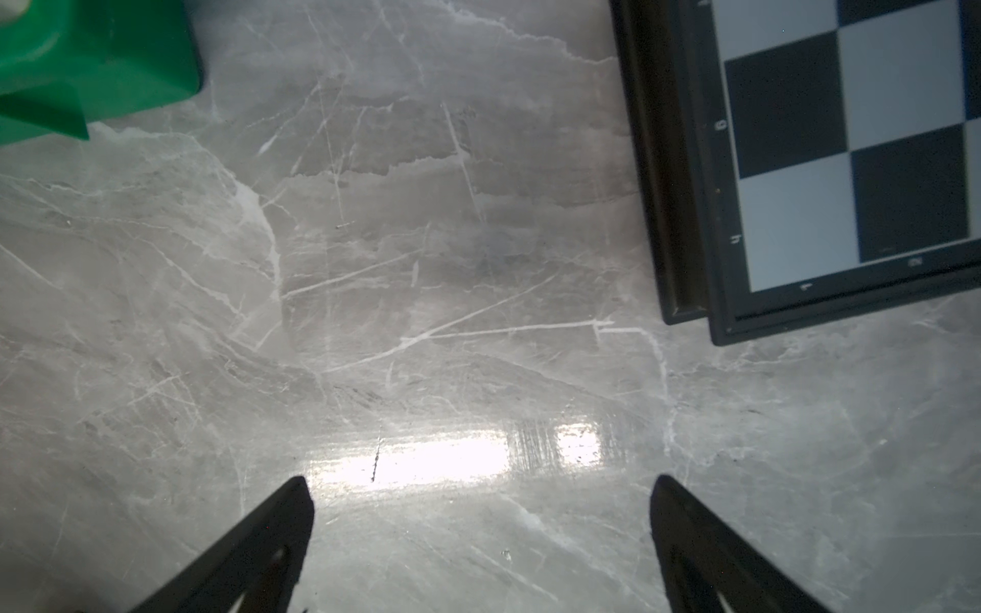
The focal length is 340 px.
Projected onto the approach axis, the distance from the fingertips to the chequered board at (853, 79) comes to 6.6cm.
Aligning the claw with the chequered board in the tool frame takes 11.8cm right and 9.8cm up.
